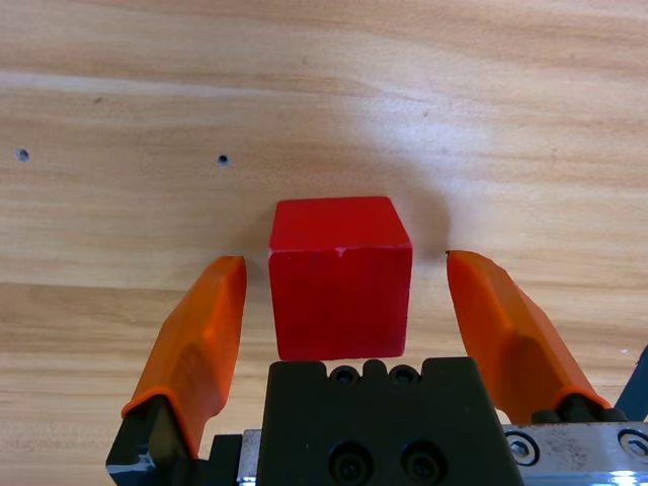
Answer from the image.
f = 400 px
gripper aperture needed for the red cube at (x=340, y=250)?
approx. 3.8 centimeters
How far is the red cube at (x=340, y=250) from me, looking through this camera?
approx. 10.5 centimeters
